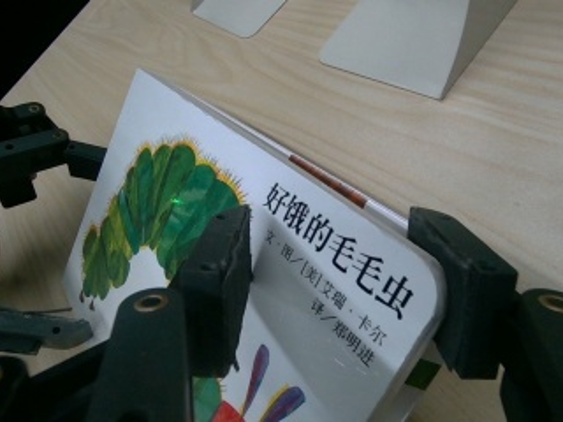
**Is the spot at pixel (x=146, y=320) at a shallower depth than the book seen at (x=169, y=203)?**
yes

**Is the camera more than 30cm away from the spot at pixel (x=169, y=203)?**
no

